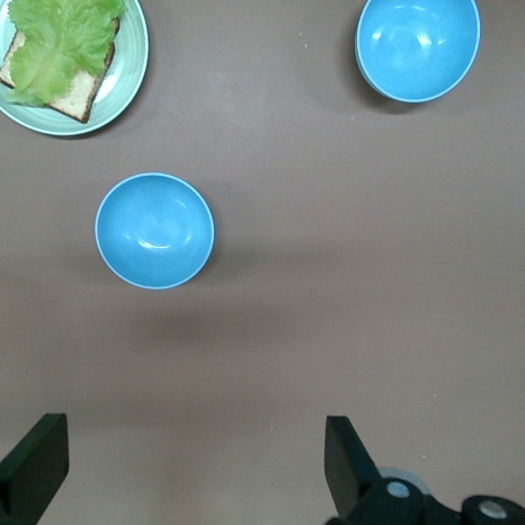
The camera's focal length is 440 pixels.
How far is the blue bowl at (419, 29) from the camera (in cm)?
46.9
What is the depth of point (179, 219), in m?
0.535
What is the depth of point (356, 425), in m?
0.618
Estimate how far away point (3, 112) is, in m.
0.485
